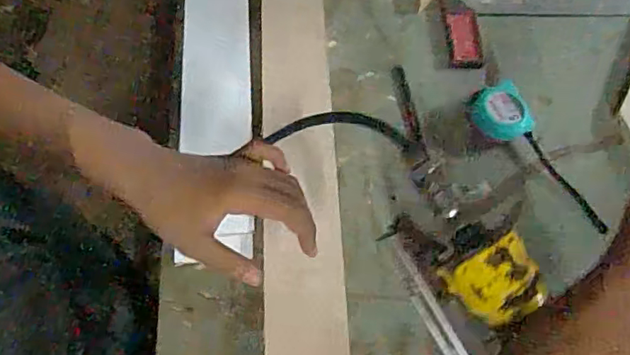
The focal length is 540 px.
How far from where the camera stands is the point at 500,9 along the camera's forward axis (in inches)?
28.25

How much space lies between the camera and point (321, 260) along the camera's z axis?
1.784ft

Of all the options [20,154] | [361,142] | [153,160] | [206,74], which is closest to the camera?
[20,154]

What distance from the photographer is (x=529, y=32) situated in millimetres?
703

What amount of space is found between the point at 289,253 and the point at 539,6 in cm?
48.6

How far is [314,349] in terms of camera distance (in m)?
0.520

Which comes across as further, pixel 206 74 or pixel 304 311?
pixel 206 74

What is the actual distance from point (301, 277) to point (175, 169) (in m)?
0.179

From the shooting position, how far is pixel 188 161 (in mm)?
445

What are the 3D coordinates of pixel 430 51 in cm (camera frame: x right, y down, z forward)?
(14.7, -16.1, 68.2)

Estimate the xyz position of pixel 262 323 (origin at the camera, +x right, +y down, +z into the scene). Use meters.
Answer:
(-0.051, 0.143, 0.532)

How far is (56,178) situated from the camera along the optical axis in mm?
399

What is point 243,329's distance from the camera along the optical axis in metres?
0.531

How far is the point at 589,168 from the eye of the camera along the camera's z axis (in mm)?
612

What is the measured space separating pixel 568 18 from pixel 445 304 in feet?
1.717

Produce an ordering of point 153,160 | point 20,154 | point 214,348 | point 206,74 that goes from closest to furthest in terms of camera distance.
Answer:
point 20,154, point 153,160, point 214,348, point 206,74

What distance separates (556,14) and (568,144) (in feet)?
0.673

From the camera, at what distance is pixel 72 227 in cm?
41.1

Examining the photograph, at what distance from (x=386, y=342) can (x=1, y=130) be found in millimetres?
378

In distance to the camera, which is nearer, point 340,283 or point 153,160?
point 153,160

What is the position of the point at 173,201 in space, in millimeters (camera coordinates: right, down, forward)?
(-110, 19, 427)

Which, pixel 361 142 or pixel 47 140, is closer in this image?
pixel 47 140

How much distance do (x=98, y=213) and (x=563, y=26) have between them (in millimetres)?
624
